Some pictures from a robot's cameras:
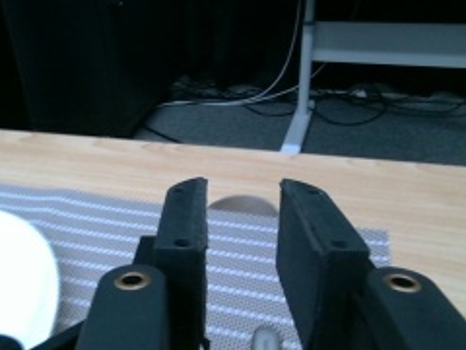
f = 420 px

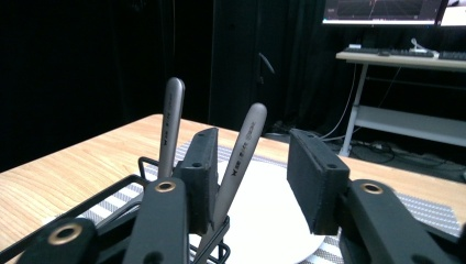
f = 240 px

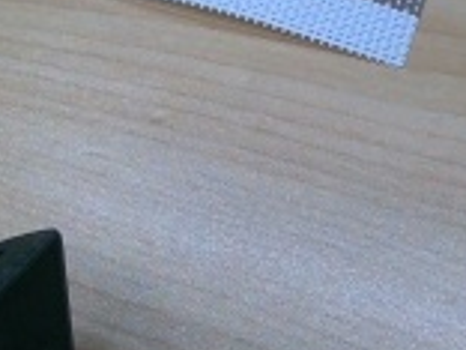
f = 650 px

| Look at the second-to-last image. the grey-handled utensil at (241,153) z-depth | 119 millimetres |
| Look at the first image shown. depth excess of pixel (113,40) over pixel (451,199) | 1079 millimetres |
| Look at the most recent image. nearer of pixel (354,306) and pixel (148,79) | pixel (354,306) |
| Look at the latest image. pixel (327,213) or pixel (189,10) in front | pixel (327,213) |
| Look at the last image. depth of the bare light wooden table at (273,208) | 115 millimetres |
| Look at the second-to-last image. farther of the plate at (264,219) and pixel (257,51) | pixel (257,51) |
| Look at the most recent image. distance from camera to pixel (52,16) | 143 millimetres |
